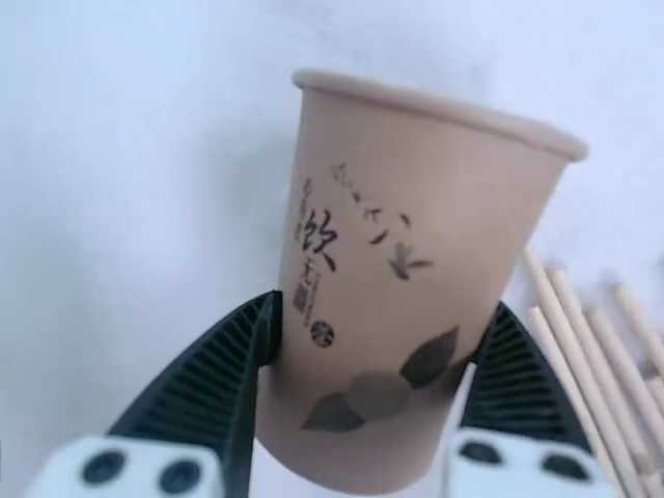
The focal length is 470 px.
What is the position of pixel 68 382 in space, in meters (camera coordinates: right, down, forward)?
(-0.128, 0.070, 0.236)

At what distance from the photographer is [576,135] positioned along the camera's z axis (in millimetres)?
179

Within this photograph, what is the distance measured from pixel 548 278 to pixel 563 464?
0.118m

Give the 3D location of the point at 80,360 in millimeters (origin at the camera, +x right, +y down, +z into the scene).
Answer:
(-122, 59, 234)

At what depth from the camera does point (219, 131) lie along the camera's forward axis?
0.218m

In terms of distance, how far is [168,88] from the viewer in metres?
0.225

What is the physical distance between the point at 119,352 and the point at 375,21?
0.192 meters

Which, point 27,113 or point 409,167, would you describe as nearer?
point 409,167

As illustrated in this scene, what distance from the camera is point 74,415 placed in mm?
235

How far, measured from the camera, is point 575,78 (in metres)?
0.179

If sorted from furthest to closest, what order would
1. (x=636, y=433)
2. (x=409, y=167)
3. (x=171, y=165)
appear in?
(x=171, y=165)
(x=636, y=433)
(x=409, y=167)

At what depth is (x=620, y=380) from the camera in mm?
173

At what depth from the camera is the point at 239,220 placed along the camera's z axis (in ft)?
0.701

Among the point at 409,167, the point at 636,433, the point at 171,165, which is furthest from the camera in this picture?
the point at 171,165

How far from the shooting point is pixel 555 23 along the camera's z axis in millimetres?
182

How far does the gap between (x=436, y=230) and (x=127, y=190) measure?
182 millimetres

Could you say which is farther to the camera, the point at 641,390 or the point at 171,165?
the point at 171,165

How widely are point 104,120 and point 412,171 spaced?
19.7 centimetres

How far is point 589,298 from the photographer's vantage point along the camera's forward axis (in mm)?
176

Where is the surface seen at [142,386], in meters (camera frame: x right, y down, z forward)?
(-0.087, 0.069, 0.225)

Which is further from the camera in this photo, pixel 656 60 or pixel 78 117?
pixel 78 117

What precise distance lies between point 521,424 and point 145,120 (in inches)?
8.23

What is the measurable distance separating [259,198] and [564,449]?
160 millimetres
